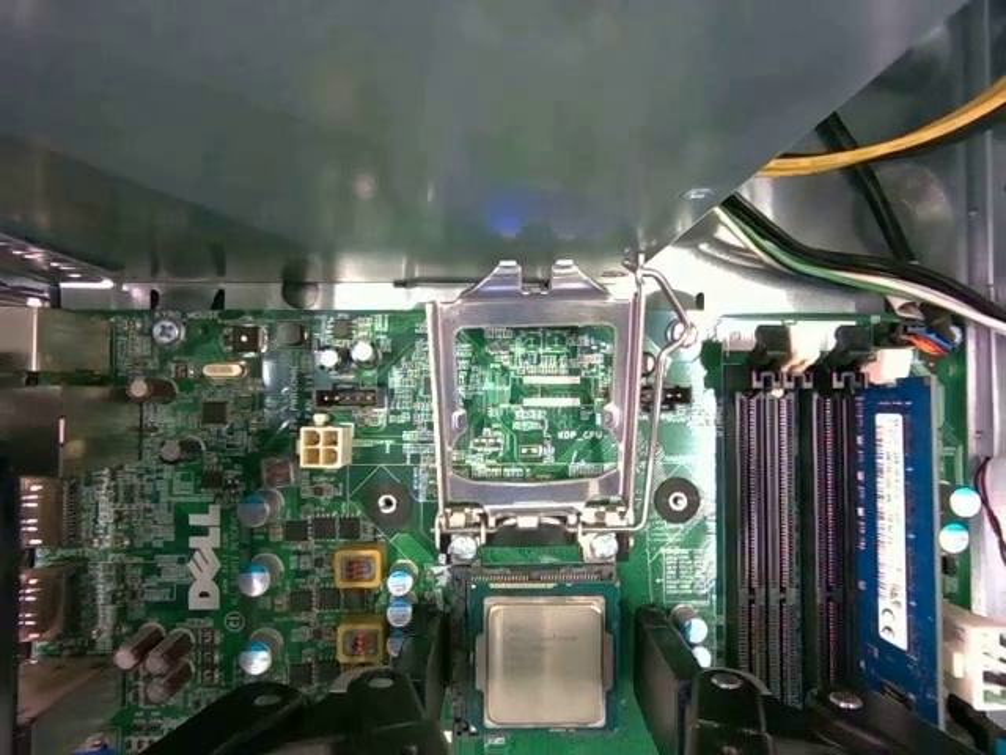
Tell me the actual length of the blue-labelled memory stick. roughly 7.1 cm
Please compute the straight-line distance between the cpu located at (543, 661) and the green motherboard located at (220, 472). roughly 9.3 cm
